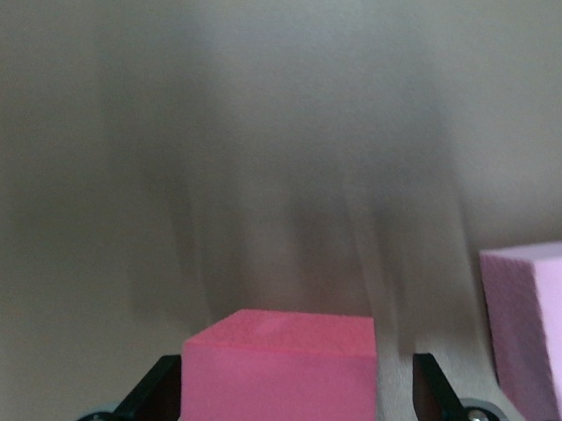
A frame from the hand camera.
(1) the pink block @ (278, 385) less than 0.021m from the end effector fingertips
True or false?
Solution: False.
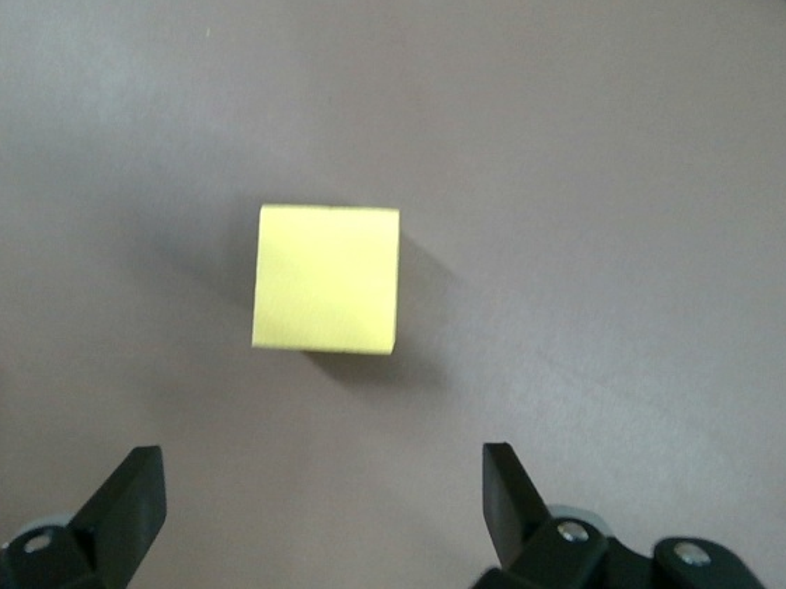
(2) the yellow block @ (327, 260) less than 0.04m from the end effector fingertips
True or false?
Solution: False.
